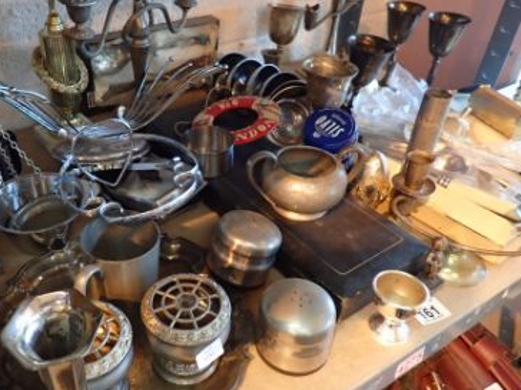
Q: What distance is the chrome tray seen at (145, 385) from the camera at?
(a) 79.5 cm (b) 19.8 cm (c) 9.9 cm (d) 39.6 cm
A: a
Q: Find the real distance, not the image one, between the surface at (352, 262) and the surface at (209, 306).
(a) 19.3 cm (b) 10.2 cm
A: a
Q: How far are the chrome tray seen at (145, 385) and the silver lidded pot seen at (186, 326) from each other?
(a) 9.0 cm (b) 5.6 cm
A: a
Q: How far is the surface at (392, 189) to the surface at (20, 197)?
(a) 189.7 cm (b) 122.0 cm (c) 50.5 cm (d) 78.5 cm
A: c
